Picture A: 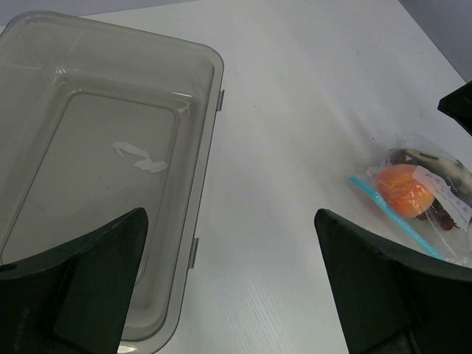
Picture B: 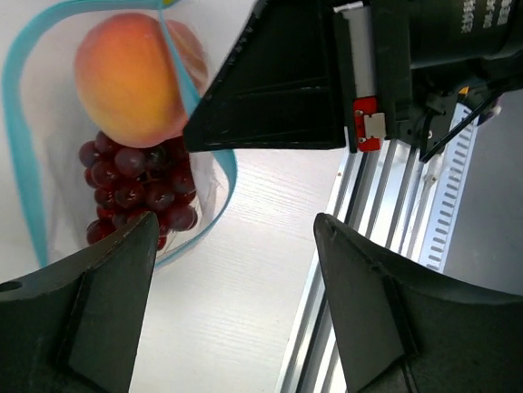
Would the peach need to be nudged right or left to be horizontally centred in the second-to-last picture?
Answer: Left.
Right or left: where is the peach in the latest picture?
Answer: Left.
